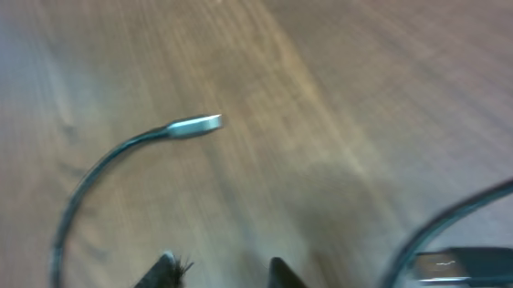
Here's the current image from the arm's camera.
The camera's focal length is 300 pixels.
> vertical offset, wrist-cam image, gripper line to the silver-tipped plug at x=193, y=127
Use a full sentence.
Seen from the wrist camera, the silver-tipped plug at x=193, y=127 sits off the gripper axis vertically, at 1.5 centimetres up.
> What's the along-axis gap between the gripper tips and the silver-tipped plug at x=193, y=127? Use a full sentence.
Projected onto the approach axis, the distance from the fingertips to the silver-tipped plug at x=193, y=127 comes to 10.3 centimetres.
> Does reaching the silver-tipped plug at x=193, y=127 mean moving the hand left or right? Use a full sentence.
To reach the silver-tipped plug at x=193, y=127, the hand has to go left.
